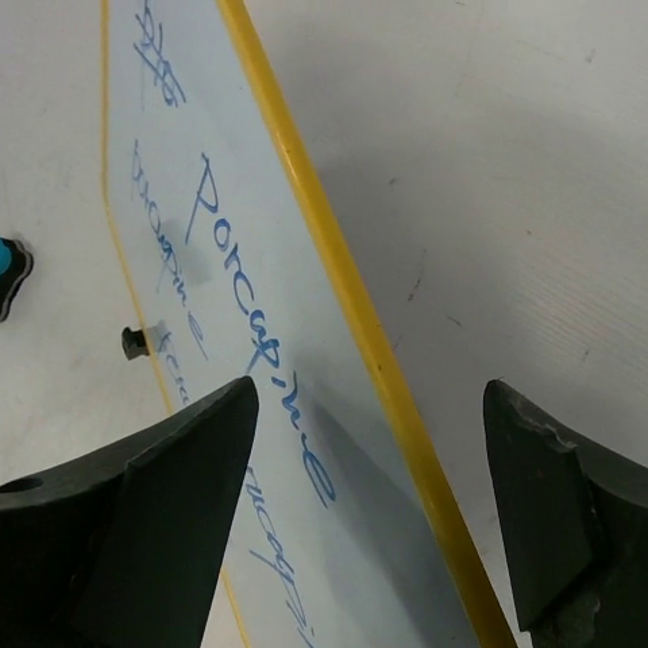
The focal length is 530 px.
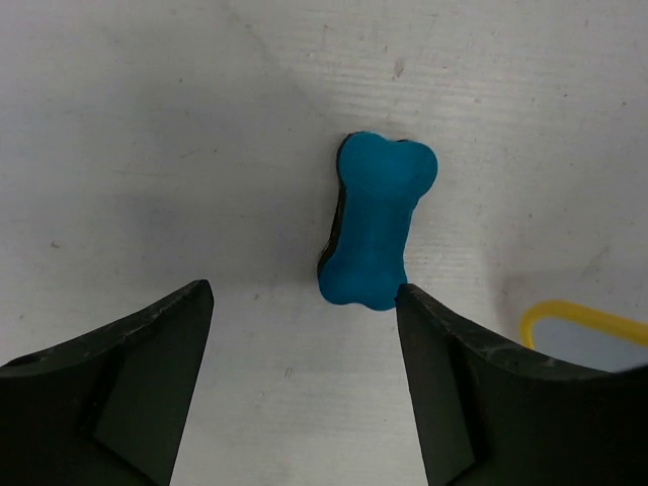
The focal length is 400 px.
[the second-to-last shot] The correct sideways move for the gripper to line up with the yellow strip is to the right.
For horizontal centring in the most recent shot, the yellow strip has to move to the left.
